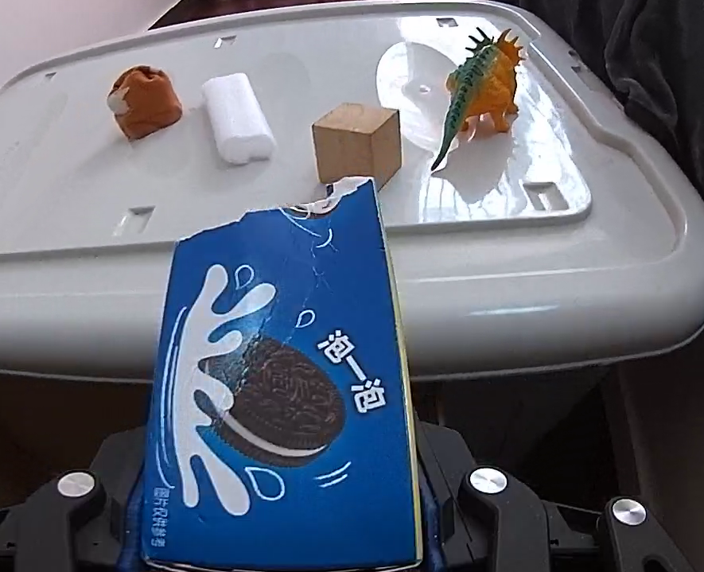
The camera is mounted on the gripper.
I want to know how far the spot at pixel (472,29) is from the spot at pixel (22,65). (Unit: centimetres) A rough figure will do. 93
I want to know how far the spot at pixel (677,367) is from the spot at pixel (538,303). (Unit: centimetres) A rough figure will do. 22
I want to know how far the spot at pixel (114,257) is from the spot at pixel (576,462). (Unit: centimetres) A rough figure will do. 46
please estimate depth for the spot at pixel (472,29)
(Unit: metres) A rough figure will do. 0.42
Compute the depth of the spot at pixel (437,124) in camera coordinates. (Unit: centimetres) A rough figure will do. 30
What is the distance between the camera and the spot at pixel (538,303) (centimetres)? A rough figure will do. 19
